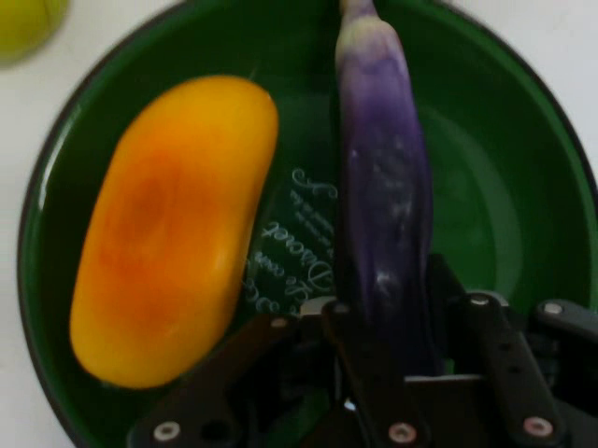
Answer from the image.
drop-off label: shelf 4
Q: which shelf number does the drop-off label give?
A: The drop-off label says shelf 4.
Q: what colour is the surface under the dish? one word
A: White
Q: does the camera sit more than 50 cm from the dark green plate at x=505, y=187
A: No
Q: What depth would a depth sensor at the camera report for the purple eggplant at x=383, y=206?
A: Around 17 cm
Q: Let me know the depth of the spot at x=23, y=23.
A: Around 22 cm
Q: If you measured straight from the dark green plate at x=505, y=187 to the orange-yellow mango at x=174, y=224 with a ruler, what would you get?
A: Around 13 cm
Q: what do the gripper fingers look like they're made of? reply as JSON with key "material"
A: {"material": "black plastic or metal with metal screws"}
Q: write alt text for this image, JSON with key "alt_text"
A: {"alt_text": "A robot gripper over a green dish holding a mango-like fruit and an eggplant"}
